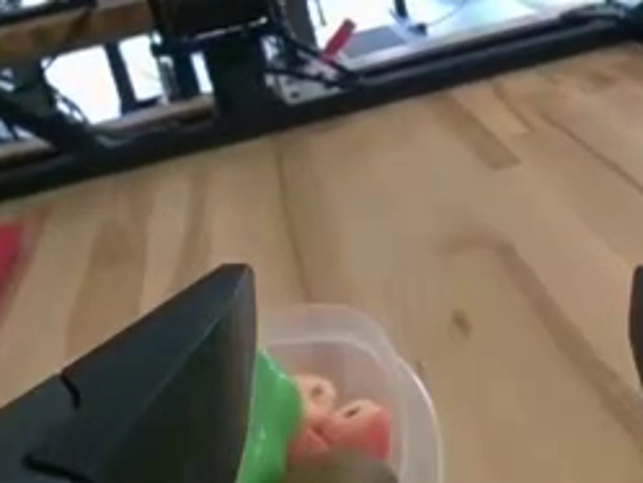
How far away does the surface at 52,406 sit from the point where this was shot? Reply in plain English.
It's about 2.8 inches away.
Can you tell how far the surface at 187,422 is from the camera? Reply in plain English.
3.1 inches.
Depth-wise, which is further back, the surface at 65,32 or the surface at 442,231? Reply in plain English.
The surface at 65,32, it's more distant.
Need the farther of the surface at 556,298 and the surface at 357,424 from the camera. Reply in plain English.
The surface at 556,298 is the farther one.
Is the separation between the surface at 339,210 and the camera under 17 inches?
no
